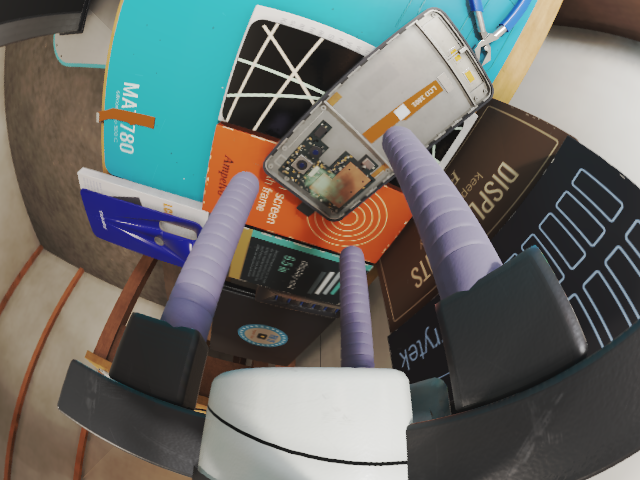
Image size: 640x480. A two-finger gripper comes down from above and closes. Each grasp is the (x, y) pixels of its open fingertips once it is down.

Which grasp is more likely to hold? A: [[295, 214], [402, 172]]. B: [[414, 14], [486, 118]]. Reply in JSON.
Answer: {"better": "A", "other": "slips"}

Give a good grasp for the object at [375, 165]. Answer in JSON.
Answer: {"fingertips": [[322, 70], [352, 98]]}

